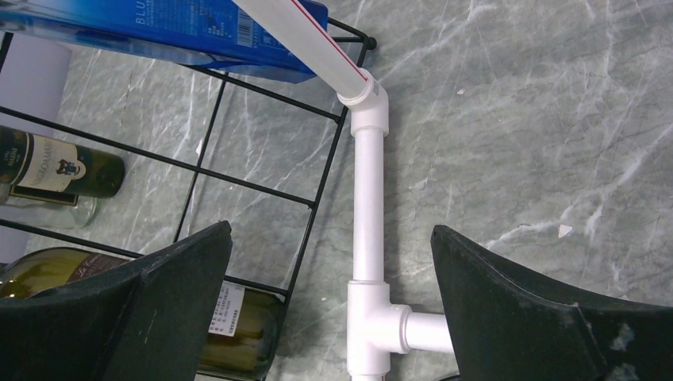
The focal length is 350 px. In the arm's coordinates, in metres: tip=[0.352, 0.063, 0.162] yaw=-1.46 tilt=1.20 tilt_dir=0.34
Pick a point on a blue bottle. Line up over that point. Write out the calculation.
Blue bottle: at (201, 33)
Where the gripper would land: (434, 255)
Gap right in the image ≈ -0.127 m
Gap up in the image ≈ 0.164 m
Image right, in the arm's axes = (cos(yaw), sin(yaw)) = (cos(-1.46), sin(-1.46)) = (0.111, -0.994)
Image up, in the arm's axes = (-sin(yaw), cos(yaw)) = (0.994, 0.111)
Move = gap right × image right + gap up × image up = -0.127 × (0.111, -0.994) + 0.164 × (0.994, 0.111) = (0.149, 0.144) m
Goal = tip + move = (0.352, 0.063) + (0.149, 0.144) = (0.501, 0.207) m
Distance to move = √(0.149² + 0.144²) = 0.207 m
Already lined up (within 0.02 m)? 0.207 ≥ 0.02, so no
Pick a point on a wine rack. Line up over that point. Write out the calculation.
Wine rack: at (360, 39)
Where the gripper would land: (434, 255)
Gap right in the image ≈ -0.055 m
Gap up in the image ≈ 0.215 m
Image right, in the arm's axes = (cos(yaw), sin(yaw)) = (cos(-1.46), sin(-1.46)) = (0.111, -0.994)
Image up, in the arm's axes = (-sin(yaw), cos(yaw)) = (0.994, 0.111)
Move = gap right × image right + gap up × image up = -0.055 × (0.111, -0.994) + 0.215 × (0.994, 0.111) = (0.208, 0.079) m
Goal = tip + move = (0.352, 0.063) + (0.208, 0.079) = (0.560, 0.142) m
Distance to move = √(0.208² + 0.079²) = 0.222 m
Already lined up (within 0.02 m)? 0.222 ≥ 0.02, so no
